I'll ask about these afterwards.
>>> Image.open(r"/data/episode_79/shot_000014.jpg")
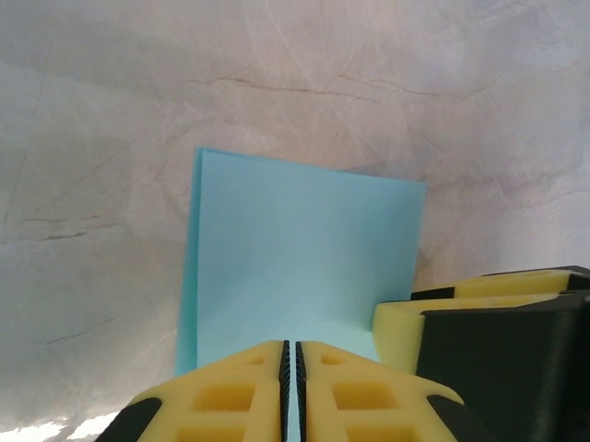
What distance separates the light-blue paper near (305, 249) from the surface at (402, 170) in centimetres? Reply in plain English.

approx 5.6 cm

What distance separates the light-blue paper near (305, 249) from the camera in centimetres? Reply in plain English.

13.1 cm.

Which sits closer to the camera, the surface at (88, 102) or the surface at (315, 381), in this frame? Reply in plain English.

That's the surface at (315, 381).

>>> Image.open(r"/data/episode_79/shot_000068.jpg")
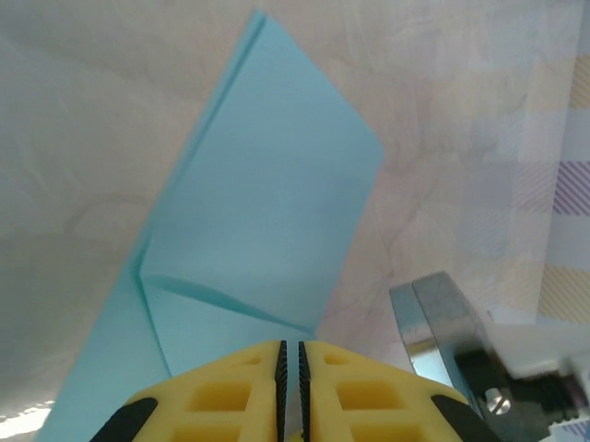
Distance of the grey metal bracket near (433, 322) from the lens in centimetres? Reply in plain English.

Roughly 10.9 cm.

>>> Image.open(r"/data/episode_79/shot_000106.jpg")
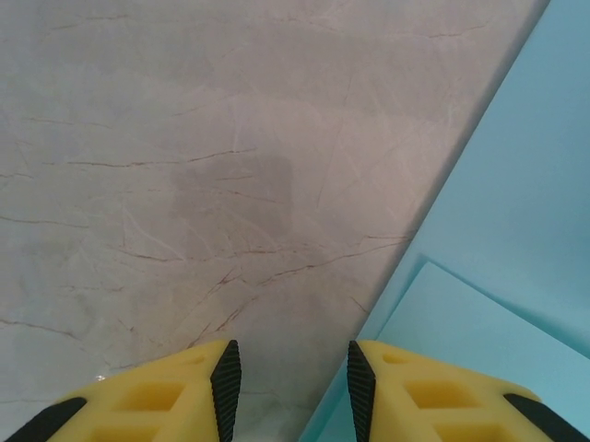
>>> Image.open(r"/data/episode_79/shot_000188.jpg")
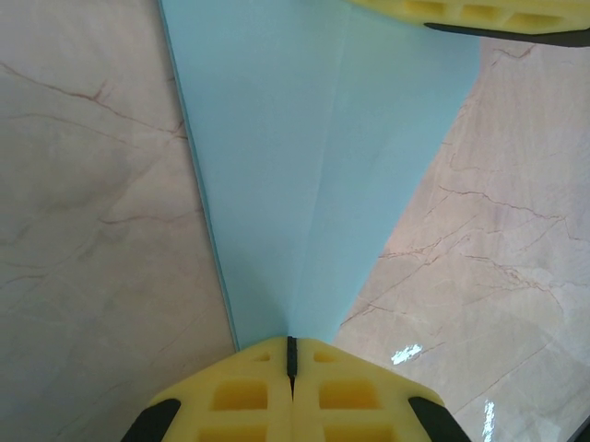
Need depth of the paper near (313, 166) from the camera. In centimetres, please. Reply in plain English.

Depth: 9.1 cm.

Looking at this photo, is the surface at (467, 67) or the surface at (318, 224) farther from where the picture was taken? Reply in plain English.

Farther: the surface at (467, 67)

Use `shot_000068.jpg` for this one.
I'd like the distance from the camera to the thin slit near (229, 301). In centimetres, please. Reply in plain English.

13.4 cm from the camera.

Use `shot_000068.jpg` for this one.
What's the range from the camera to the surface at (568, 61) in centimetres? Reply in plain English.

Approximately 51.4 cm.

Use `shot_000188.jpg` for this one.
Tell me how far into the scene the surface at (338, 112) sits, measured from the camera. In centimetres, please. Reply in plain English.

Looks like 9.2 cm.

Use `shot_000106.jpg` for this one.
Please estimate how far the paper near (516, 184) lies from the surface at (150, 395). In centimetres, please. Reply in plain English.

My estimate is 10.7 cm.

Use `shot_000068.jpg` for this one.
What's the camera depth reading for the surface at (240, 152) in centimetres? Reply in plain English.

The camera is 13.0 cm from the surface at (240, 152).

